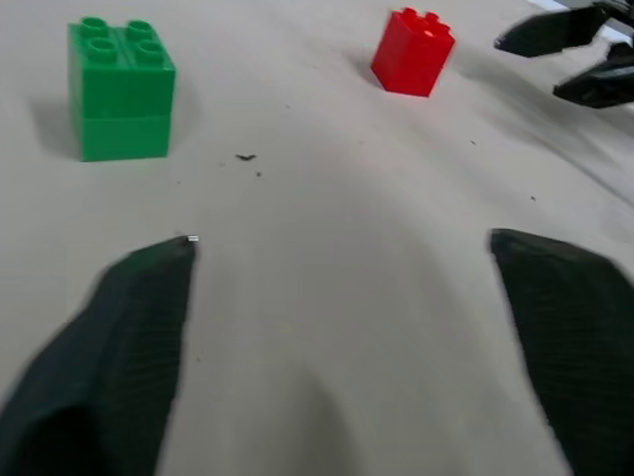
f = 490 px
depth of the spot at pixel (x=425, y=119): 27.5 centimetres
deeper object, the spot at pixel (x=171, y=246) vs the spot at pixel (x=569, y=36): the spot at pixel (x=569, y=36)
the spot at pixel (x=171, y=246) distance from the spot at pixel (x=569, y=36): 33.3 centimetres
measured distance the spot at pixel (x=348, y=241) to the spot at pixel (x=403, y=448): 7.6 centimetres
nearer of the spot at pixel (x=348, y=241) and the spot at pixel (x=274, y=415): the spot at pixel (x=274, y=415)
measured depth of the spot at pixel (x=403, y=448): 12.9 centimetres
